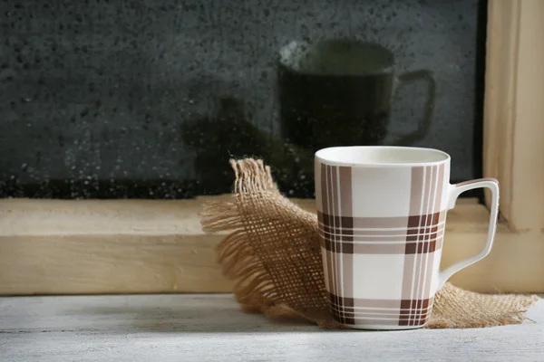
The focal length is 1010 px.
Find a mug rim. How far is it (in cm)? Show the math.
Pixel: (381, 151)
Endpoints: (314, 155), (450, 157)
Size in pixels = √((450 − 314)² + (157 − 155)²) = 136 px
True size ≈ 8.6 cm
Depth = focal length × true size / size in pixels = 1010 × 8.6 / 136 = 63.9 cm
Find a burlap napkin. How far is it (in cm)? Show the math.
Pixel: (296, 261)
Endpoints: (201, 221), (519, 321)
Size in pixels = √((519 − 201)² + (321 − 221)²) = 333 px
True size ≈ 21.5 cm
Depth = focal length × true size / size in pixels = 1010 × 21.5 / 333 = 65.2 cm
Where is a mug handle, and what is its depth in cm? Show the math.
Pixel: (490, 230)
Endpoints: (439, 290), (485, 178)
Size in pixels = √((485 − 439)² + (290 − 178)²) = 121 px
True size ≈ 7.3 cm
Depth = focal length × true size / size in pixels = 1010 × 7.3 / 121 = 60.9 cm
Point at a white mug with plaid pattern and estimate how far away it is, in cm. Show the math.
Pixel: (387, 231)
Endpoints: (380, 328), (394, 147)
Size in pixels = √((394 − 380)² + (328 − 147)²) = 182 px
True size ≈ 10.7 cm
Depth = focal length × true size / size in pixels = 1010 × 10.7 / 182 = 59.4 cm
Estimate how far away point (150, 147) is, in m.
0.710
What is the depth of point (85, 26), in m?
0.696
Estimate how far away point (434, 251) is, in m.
0.598
